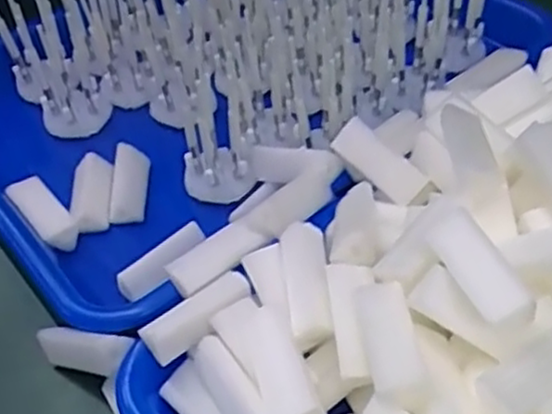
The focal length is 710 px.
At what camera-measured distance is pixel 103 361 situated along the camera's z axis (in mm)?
295

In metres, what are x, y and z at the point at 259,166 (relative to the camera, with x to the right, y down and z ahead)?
(-0.009, -0.021, 0.365)

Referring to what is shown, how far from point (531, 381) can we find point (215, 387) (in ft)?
0.38

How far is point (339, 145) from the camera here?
0.33 metres

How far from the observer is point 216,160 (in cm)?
38.1

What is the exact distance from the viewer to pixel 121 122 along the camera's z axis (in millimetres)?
432

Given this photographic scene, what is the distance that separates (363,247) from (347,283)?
1.9 centimetres

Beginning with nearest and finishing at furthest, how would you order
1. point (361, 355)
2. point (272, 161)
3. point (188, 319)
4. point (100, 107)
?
point (361, 355) < point (188, 319) < point (272, 161) < point (100, 107)

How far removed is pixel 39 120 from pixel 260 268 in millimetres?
212

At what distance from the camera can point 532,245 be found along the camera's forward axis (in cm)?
26.1

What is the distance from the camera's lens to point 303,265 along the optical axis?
0.29m

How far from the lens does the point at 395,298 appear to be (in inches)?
10.18

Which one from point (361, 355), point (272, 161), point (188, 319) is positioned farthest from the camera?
point (272, 161)

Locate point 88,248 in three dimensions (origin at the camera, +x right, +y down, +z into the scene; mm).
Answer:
(-96, 21, 365)

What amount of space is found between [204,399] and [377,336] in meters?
0.07

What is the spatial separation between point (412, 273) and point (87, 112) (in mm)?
239

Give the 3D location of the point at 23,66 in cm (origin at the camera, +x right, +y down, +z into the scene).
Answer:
(-15.3, -8.5, 43.2)

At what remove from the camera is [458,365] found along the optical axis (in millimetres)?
259

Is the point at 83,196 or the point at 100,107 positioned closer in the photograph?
the point at 83,196

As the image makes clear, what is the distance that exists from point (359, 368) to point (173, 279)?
93mm

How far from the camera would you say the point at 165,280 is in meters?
0.31

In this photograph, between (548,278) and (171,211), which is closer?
(548,278)

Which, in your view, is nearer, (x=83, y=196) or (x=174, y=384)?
(x=174, y=384)
